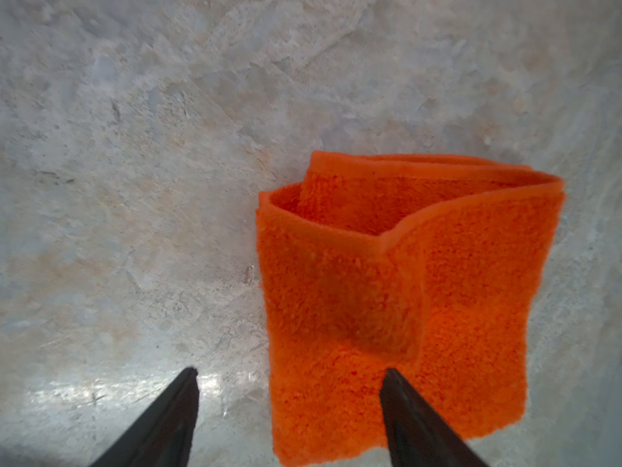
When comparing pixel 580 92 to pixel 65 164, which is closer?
pixel 65 164

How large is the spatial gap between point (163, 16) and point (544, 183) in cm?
17.6

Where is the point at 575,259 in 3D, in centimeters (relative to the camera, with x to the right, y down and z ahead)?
(17.2, 1.6, 18.4)

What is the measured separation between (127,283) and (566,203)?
0.25 metres

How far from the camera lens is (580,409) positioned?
203mm

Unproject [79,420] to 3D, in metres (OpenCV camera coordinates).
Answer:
(-0.119, 0.089, 0.125)

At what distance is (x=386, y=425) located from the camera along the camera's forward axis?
88 mm

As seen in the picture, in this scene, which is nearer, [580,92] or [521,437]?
[580,92]

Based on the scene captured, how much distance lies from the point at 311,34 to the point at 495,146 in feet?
0.39

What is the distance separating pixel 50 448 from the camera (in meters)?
0.12

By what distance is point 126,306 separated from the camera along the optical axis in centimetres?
12.2

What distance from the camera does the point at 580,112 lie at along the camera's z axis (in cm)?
16.7

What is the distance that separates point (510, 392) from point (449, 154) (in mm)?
122

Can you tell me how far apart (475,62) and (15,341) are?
0.27 meters

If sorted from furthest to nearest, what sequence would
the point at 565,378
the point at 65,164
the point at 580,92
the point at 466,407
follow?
the point at 565,378, the point at 580,92, the point at 466,407, the point at 65,164

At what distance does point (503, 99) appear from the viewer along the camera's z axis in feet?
0.51

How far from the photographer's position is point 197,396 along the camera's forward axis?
0.09 meters

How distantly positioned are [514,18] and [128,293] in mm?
241

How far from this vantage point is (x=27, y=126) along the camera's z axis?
10.2 centimetres

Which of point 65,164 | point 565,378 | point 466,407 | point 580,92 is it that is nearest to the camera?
point 65,164

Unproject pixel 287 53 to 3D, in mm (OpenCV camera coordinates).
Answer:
(-12, -79, 123)

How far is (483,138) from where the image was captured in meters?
0.15

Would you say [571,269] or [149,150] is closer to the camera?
[149,150]
